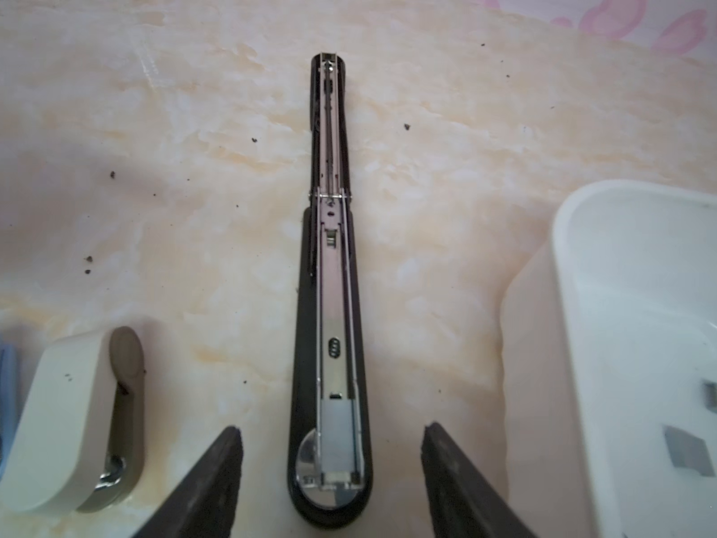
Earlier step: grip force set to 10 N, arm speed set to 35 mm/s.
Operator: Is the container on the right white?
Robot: Yes, it's white.
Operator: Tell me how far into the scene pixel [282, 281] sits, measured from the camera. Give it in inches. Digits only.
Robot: 6.8
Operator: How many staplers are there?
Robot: There are two staplers.
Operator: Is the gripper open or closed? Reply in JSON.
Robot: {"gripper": "open"}
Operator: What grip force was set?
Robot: The grip force was set to 10 N.
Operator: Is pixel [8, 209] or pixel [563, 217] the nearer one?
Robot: pixel [563, 217]
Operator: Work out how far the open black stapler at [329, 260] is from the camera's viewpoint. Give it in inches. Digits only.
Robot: 5.9
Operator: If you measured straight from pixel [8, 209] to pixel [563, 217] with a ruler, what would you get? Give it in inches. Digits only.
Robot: 12.0
